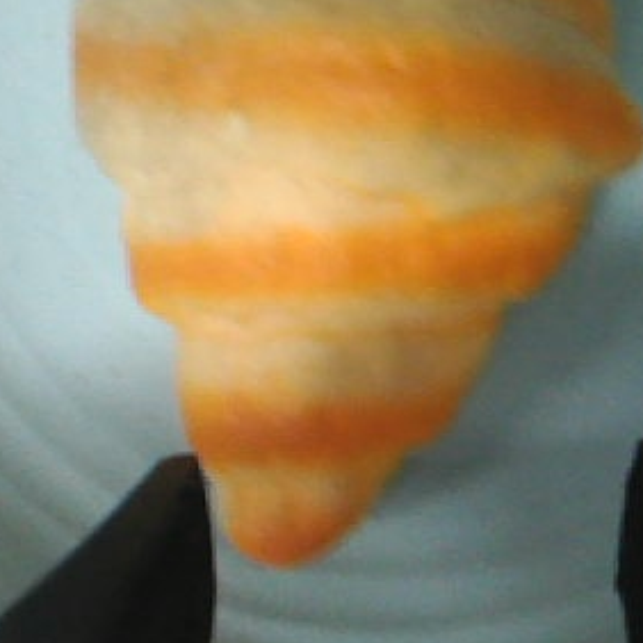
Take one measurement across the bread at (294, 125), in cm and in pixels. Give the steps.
Real size ≈ 7.8 cm
Opposite edges: (116, 185), (609, 20)
Apparent size = sqrt((609 - 116)^2 + (185 - 20)^2) = 520 px
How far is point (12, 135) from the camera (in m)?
0.185
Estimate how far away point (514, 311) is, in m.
0.187
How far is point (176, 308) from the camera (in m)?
0.155
